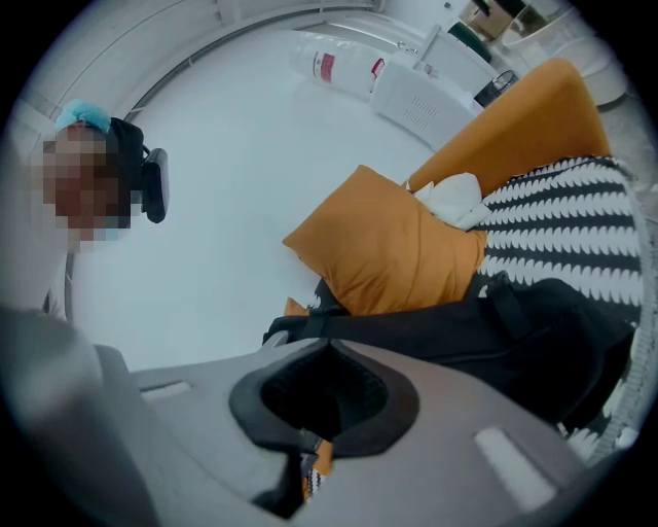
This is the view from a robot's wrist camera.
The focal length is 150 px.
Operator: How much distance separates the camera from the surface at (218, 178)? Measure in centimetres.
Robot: 56.6 cm.
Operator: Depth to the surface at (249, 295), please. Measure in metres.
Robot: 0.569 m.
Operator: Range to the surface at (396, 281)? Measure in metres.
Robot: 0.368 m.
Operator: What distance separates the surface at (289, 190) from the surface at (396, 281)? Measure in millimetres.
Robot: 532 mm.
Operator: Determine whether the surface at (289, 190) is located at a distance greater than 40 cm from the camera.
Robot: Yes.
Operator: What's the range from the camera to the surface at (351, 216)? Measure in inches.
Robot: 17.9 in.
